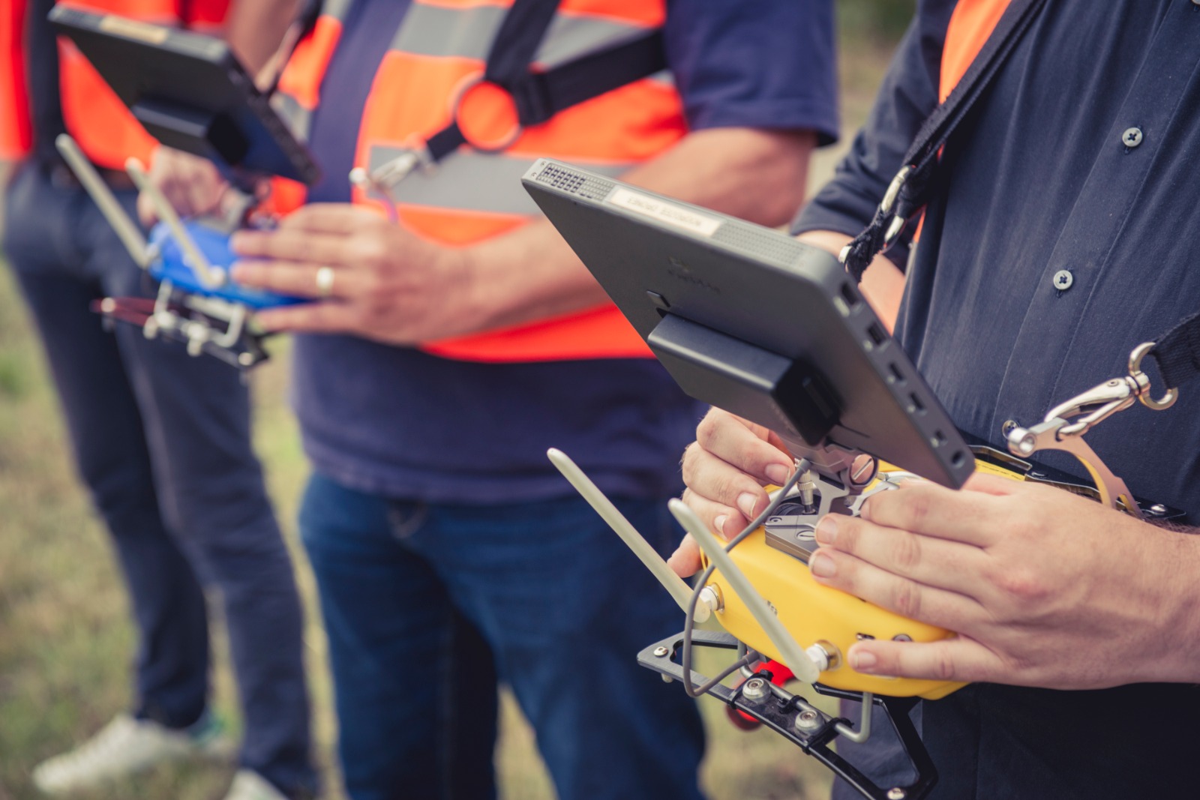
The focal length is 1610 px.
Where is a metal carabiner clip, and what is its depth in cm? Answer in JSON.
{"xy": [1089, 419], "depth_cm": 57.1}
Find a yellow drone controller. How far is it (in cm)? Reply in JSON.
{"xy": [825, 612], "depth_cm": 58.5}
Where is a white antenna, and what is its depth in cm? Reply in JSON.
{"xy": [747, 593], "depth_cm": 54.8}
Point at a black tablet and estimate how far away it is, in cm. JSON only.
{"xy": [753, 320], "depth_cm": 54.2}
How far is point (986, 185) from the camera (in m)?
0.690
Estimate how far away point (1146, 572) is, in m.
0.554
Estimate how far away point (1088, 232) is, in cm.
62.7
